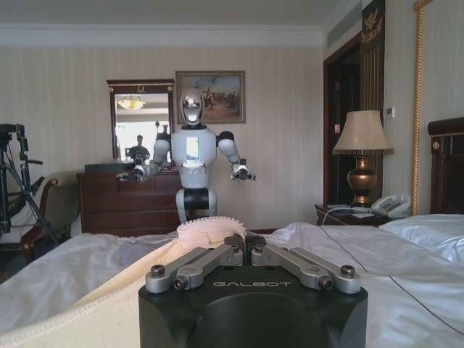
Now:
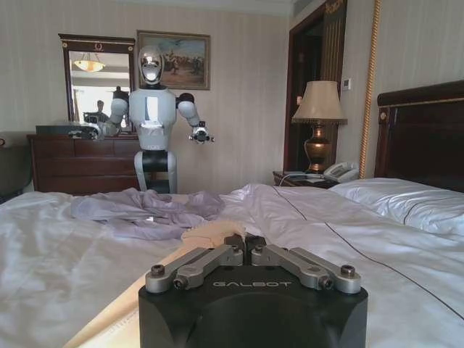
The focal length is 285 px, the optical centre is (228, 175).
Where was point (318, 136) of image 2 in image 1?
[362, 167]
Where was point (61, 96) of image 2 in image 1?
[106, 136]
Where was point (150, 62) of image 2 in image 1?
[191, 104]
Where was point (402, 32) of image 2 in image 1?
[452, 58]
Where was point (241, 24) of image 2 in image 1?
[274, 58]
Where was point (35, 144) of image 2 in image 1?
[83, 181]
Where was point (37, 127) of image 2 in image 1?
[85, 166]
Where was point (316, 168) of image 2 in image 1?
[361, 201]
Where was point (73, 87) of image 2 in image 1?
[116, 125]
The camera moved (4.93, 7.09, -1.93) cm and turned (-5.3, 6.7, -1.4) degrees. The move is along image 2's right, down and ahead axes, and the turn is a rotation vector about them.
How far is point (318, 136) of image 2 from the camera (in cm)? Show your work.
Match in image 1: (362, 167)
Lens distortion: small
With the camera's turn undone = (362, 167) rotated by (5.3, -6.7, 1.4) degrees = (324, 144)
Disparity in y = 144 - 136 = 8 px, too small to triangulate
Estimated depth ≈ 228.3 cm
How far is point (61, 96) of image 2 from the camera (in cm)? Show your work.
Match in image 1: (106, 136)
Lens distortion: small
With the camera's turn undone = (106, 136) rotated by (5.3, -6.7, 1.4) degrees = (63, 102)
Disparity in y = 102 - 96 = 6 px, too small to triangulate
Estimated depth ≈ 306.2 cm
